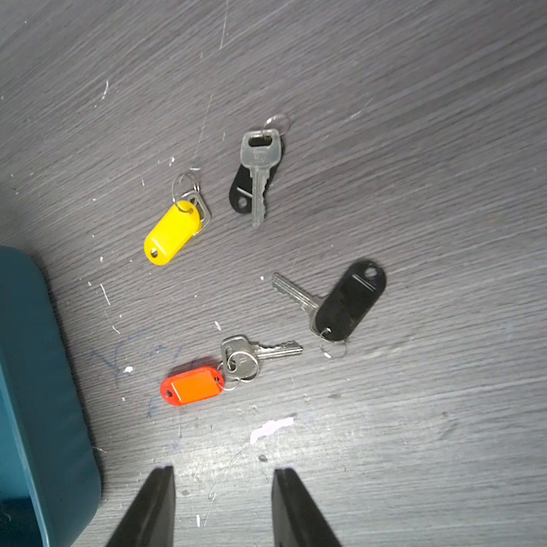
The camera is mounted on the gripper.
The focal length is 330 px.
### 200 mm forward along the gripper axis — would that still leave it short of the red-tagged key @ (190, 386)? Yes or no?
no

### Along the direction of approach, how far does the yellow-tagged key @ (171, 233) lie ahead of the tips?
152 mm

### In this wrist-cam shot, is the yellow-tagged key @ (171, 233) right of the fingers? Yes or no?
no

### Relative to the hand, does the red-tagged key @ (190, 386) fall on the left or right?
left

### Is it an upward or downward move in the gripper's image to point at the yellow-tagged key @ (171, 233)?
up

